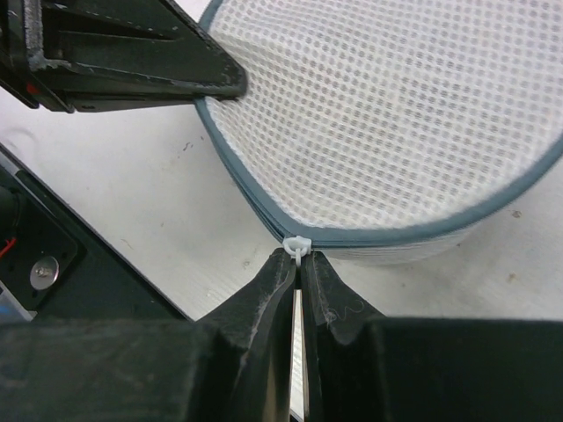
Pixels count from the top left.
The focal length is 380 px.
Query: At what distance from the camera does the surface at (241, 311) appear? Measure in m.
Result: 0.085 m.
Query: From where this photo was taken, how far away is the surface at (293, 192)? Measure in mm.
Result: 139 mm.
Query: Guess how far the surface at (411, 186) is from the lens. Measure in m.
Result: 0.127 m.
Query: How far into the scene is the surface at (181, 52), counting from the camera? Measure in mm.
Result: 167 mm.
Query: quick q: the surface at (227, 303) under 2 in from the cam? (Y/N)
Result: N.
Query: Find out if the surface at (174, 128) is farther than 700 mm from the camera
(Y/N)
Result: N.
